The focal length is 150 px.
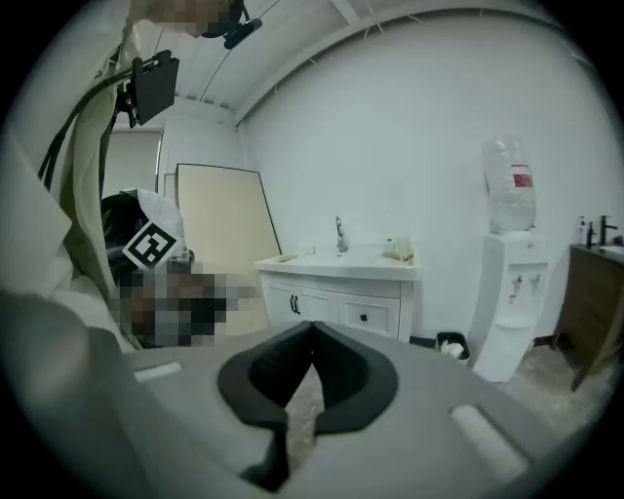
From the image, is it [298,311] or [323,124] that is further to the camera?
[323,124]

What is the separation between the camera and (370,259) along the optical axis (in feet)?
2.447

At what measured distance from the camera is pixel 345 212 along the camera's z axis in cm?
106.1

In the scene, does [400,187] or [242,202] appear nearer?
[400,187]

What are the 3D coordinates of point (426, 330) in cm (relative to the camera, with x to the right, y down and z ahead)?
(79.7, 58.2, 81.6)

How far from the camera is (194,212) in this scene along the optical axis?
3.242ft

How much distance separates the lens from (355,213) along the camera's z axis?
102.0 centimetres

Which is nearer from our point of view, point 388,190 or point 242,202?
point 388,190

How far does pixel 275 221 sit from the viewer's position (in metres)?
1.527

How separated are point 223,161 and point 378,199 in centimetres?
186.2

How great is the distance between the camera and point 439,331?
0.761 m

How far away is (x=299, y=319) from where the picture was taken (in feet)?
2.860

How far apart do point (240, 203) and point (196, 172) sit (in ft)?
1.690

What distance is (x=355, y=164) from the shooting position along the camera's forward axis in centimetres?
94.7

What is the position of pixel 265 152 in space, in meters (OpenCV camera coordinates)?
(-0.557, -1.107, 1.465)

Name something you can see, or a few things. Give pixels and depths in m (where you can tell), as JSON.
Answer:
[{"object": "doors", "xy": [295, 304], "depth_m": 0.861}, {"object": "water dispenser", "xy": [512, 291]}]

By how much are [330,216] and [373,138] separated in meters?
0.656

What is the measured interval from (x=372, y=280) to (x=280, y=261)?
0.642m
